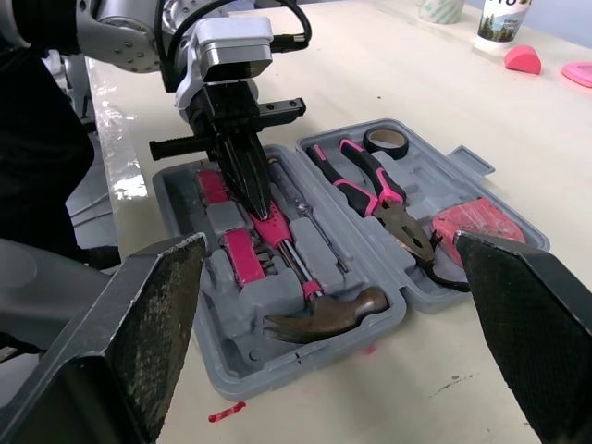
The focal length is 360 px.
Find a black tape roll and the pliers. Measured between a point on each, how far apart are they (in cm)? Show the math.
Black tape roll: at (389, 141), depth ~ 34.6 cm
Pliers: at (387, 207), depth ~ 28.1 cm
Gap in the image plane ~ 6.9 cm
Depth gap = 34.6 - 28.1 = 6.5 cm
Distance = sqrt(gap in the image plane**2 + depth gap**2) = sqrt(6.9**2 + 6.5**2) = 9.5 cm
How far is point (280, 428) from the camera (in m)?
0.183
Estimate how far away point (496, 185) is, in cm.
31.9
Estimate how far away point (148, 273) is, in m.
0.068
